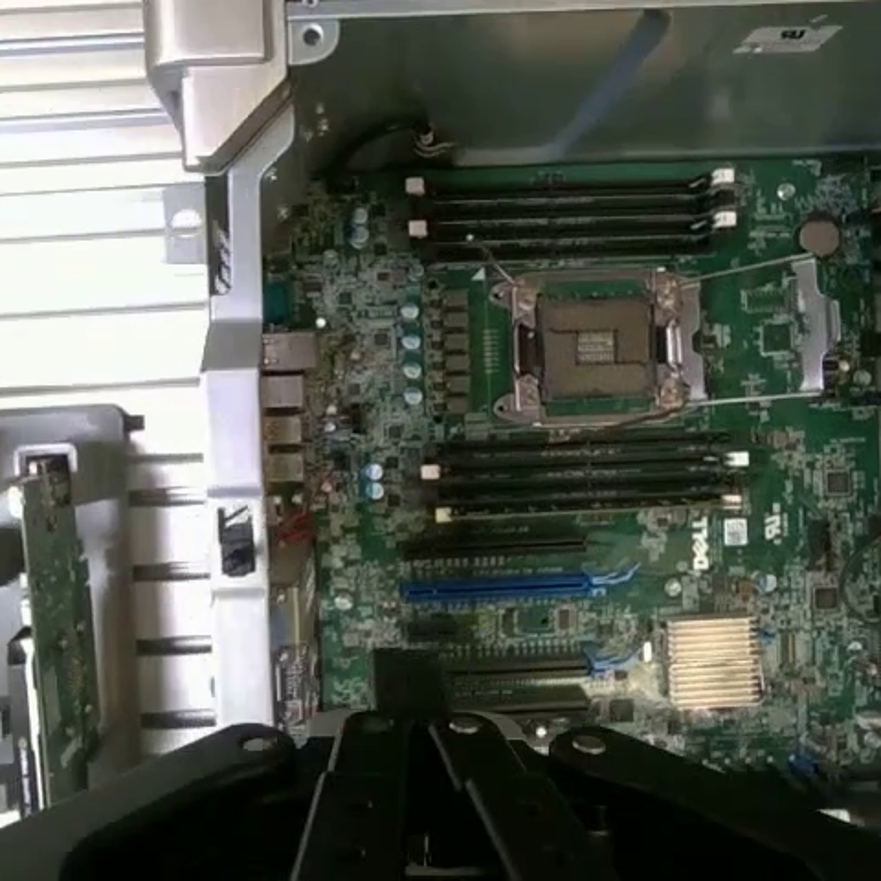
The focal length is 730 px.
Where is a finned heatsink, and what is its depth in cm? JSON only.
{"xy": [713, 656], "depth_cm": 35.2}
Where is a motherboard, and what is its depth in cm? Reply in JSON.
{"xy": [371, 366], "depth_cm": 35.6}
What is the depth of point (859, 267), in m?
0.354
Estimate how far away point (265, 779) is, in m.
0.095
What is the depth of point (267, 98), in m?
0.210
